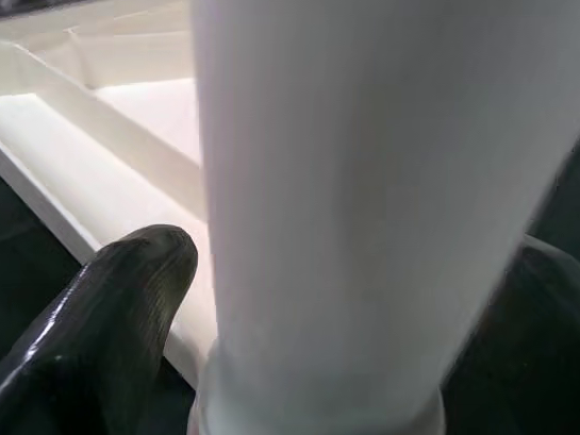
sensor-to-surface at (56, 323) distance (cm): 6
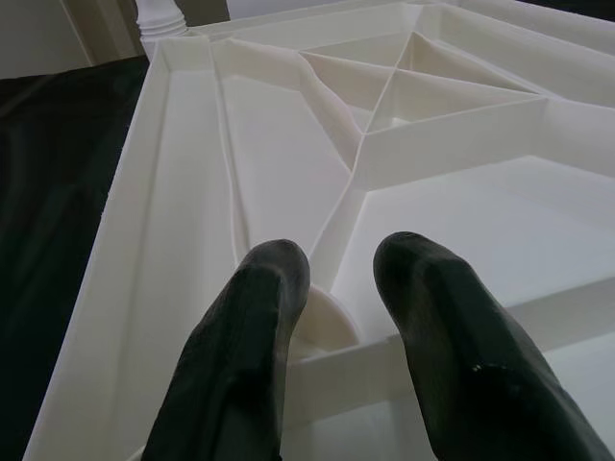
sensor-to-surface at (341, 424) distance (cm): 10
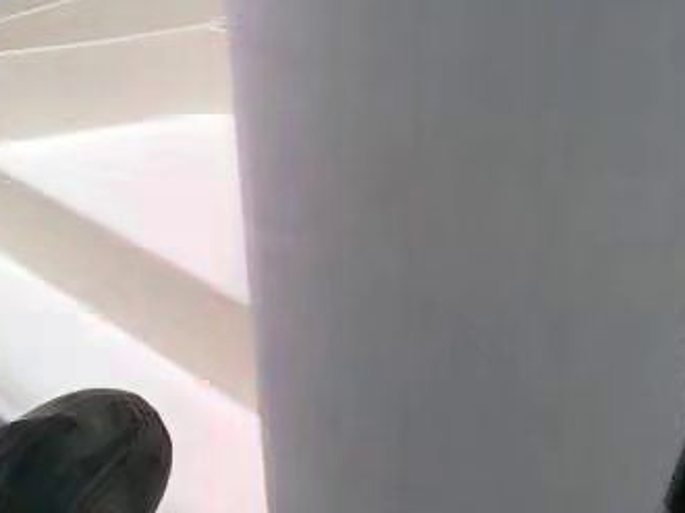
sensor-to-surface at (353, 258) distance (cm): 6
